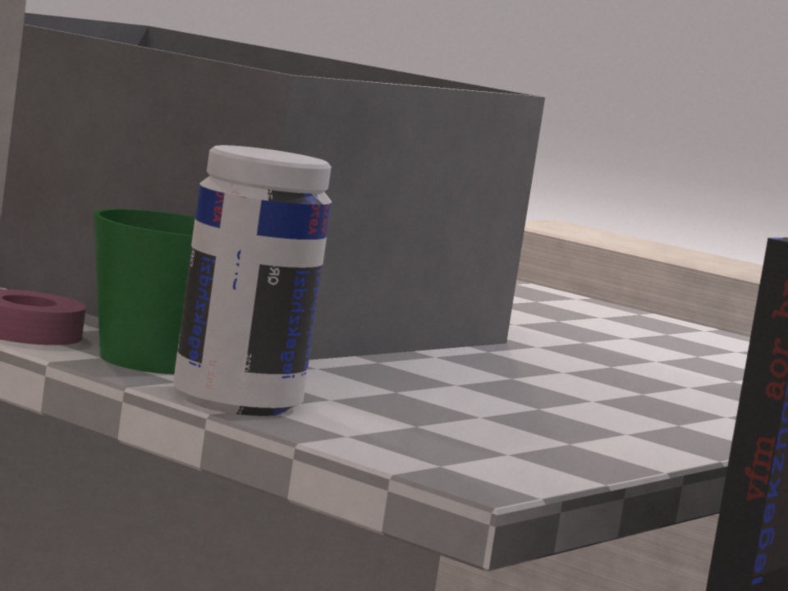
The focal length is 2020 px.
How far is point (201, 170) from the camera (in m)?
1.200
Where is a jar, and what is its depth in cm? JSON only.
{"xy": [253, 281], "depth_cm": 102.9}
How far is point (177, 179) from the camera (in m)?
1.213
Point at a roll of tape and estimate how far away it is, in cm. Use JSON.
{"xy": [40, 318], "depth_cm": 114.5}
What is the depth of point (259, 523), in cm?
374.7
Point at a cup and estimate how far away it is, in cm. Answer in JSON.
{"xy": [141, 286], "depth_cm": 110.2}
